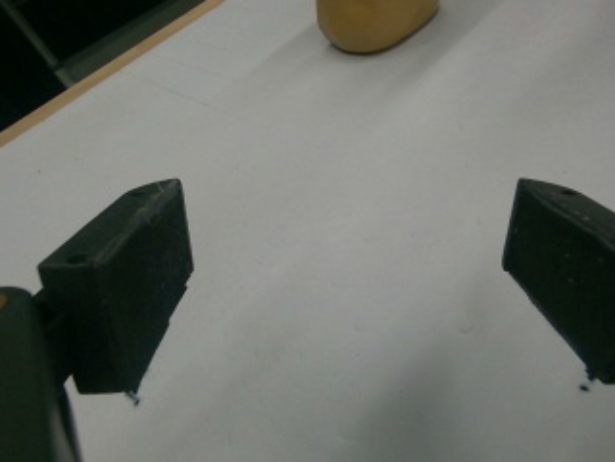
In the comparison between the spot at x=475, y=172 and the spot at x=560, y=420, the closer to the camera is the spot at x=560, y=420.
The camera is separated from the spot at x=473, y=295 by 14.4 centimeters.
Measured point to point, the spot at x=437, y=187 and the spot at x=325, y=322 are 7.7 centimeters apart.
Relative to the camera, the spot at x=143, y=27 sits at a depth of 163.2 centimeters.
